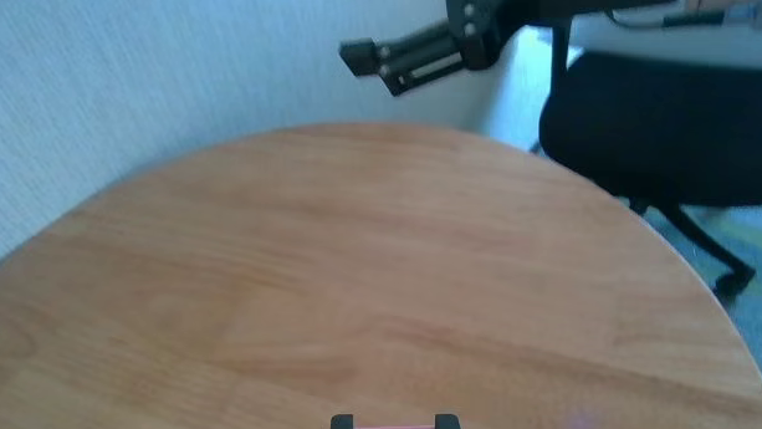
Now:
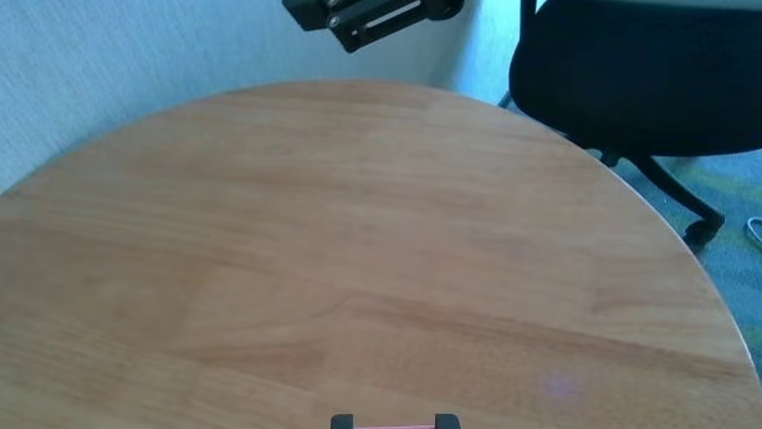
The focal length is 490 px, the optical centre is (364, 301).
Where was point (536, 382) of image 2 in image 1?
[557, 408]
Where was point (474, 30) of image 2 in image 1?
[506, 81]
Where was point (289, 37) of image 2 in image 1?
[333, 84]
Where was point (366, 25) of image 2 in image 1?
[411, 73]
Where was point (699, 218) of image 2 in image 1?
[729, 269]
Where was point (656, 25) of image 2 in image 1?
[685, 82]
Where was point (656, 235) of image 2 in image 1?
[678, 276]
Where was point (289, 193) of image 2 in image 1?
[327, 222]
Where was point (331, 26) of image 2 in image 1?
[380, 73]
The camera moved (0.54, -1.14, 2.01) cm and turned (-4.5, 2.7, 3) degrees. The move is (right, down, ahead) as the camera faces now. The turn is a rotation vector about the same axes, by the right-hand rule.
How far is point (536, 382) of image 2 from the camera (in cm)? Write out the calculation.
Same point in image 1: (557, 408)
Lens distortion: small
Corrected for the turn = (557, 408) rotated by (4.5, -2.7, -3) degrees = (533, 358)
Shift in y = 358 − 382 = -24 px
Pixels from centre = 358 − 301 = 57 px
Depth = (focal length × move down − pixels from centre × move ahead) / shift = (490 × (-1.14) − 57 × 2.01) / (-24) = (-558.6 − 114.57) / (-24) = -673.17 / (-24) = 28.0 cm
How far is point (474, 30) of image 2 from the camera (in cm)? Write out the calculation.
Same point in image 1: (506, 81)
Lens distortion: small
Corrected for the turn = (506, 81) rotated by (4.5, -2.7, -3) degrees = (473, 29)
Shift in x = 473 − 474 = -1 px, too small to triangulate
Estimated depth ≈ 117.1 cm
